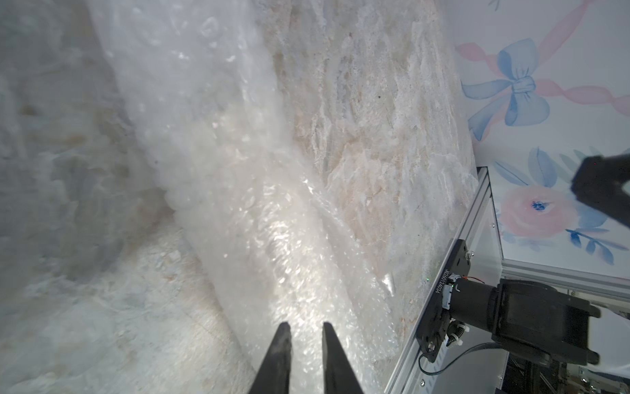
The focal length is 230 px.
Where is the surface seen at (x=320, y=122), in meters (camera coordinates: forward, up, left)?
(0.202, 0.061, -0.004)

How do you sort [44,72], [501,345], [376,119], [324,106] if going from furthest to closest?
[501,345] → [376,119] → [324,106] → [44,72]

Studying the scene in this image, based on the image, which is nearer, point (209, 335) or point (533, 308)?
point (209, 335)

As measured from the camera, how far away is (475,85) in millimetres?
469

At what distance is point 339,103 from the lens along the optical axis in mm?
215

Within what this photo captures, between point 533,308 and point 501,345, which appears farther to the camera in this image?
point 501,345

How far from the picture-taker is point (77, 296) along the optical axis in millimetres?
107

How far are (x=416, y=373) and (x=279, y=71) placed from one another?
0.404 metres

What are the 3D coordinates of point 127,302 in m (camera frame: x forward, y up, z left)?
(0.119, -0.053, 0.102)

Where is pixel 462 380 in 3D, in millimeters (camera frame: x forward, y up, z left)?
(445, -330, -282)

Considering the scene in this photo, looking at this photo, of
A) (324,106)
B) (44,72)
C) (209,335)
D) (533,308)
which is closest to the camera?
(44,72)

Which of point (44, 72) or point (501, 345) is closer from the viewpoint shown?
point (44, 72)

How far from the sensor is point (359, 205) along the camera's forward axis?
0.785 ft

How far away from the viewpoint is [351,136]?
0.228 meters

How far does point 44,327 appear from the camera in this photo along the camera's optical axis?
10.0cm

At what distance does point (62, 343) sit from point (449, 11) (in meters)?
0.617

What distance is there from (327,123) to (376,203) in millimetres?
103

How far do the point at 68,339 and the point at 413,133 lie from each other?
359 mm

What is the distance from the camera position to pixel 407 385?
1.045 feet

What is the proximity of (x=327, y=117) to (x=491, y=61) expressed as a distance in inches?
16.55

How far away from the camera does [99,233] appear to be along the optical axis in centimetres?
11.1

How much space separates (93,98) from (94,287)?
88 millimetres

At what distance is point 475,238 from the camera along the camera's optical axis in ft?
1.627
